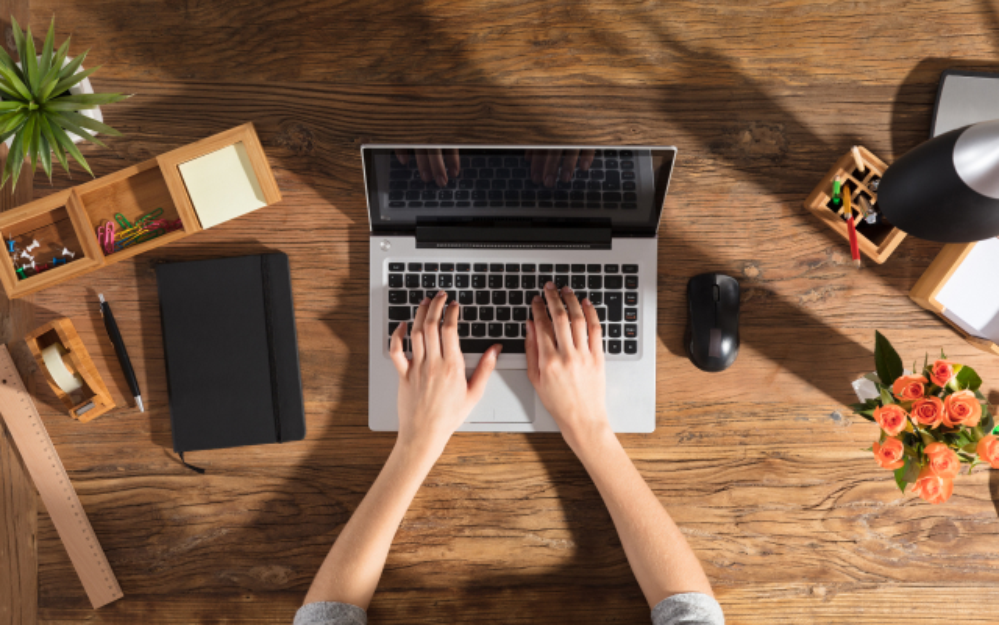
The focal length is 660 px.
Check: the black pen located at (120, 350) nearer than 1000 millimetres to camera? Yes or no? Yes.
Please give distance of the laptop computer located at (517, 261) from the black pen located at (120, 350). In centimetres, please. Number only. 45.4
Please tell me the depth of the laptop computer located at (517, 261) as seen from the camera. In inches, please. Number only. 28.8
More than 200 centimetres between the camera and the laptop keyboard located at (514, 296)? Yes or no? No.
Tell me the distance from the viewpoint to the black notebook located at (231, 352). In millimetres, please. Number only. 738
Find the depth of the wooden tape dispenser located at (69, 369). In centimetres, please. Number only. 71.8
